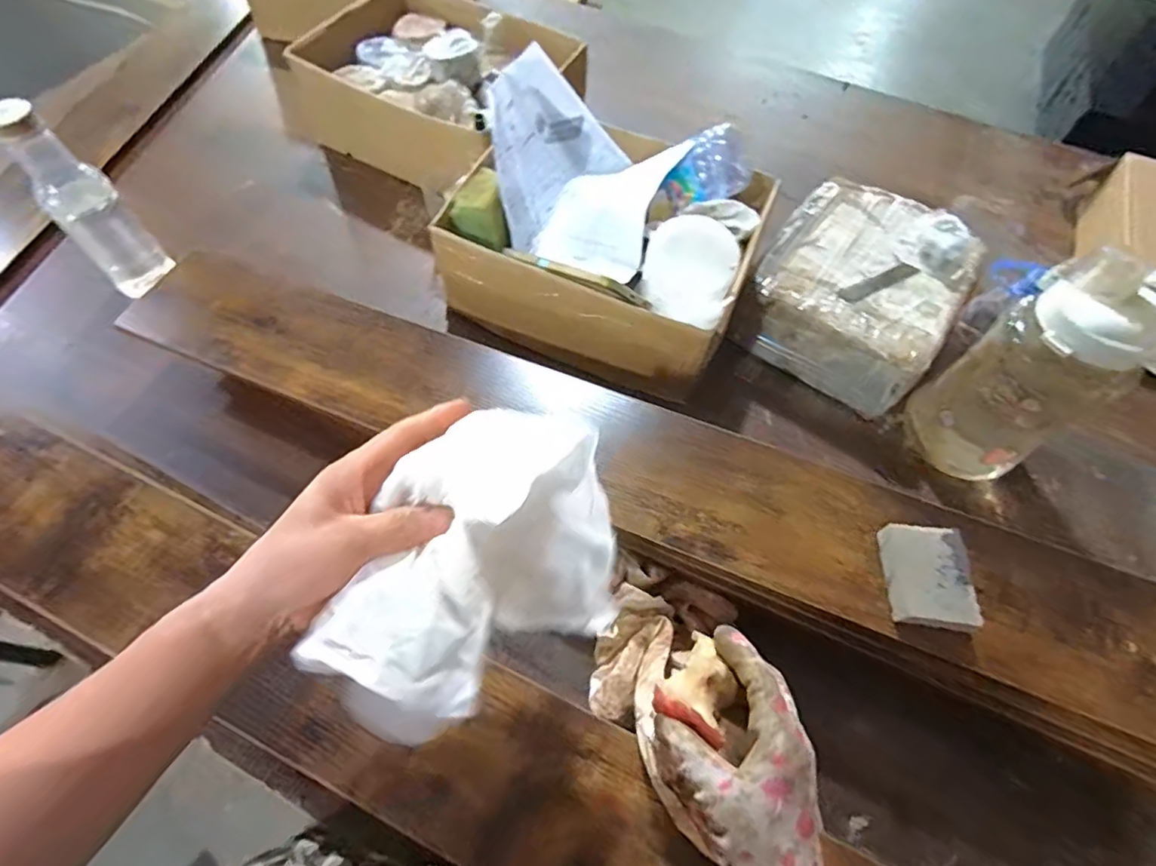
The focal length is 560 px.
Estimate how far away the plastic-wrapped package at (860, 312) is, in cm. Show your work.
Edge pixels: (913, 200), (808, 386)
Real size ≈ 24.3 cm
Apparent size = √((913 − 808)² + (386 − 200)²) = 214 px
Depth = focal length × real size ÷ apparent size = 560 × 24.3 ÷ 214 = 63.6 cm
